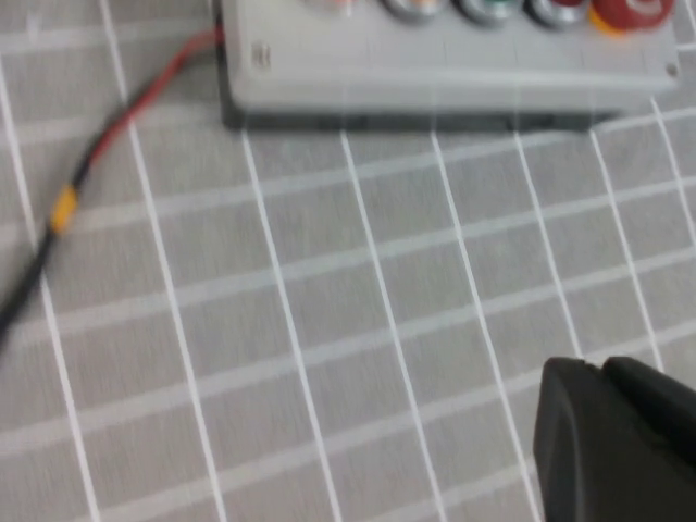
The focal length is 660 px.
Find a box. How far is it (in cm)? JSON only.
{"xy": [435, 76], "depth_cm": 26.6}
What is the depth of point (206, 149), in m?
0.301
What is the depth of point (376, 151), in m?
0.324
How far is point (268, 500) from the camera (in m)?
0.285
